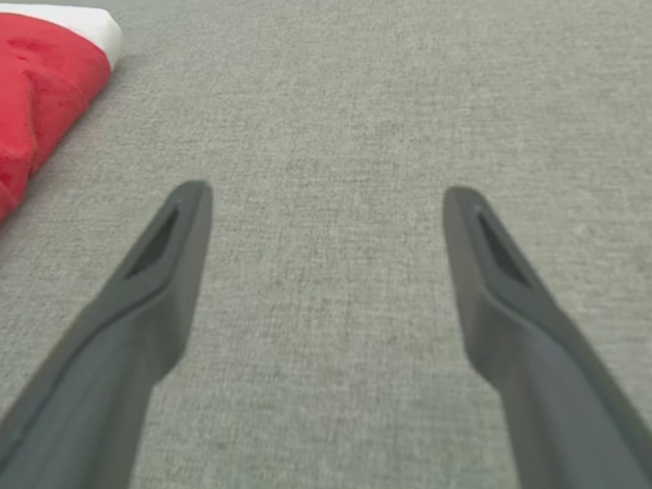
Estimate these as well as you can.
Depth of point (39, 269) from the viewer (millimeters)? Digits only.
200
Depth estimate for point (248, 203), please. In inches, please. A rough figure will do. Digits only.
8
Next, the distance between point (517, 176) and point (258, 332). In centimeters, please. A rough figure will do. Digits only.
9
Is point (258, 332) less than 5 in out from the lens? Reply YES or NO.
NO.
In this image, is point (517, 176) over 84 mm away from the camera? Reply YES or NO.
YES.
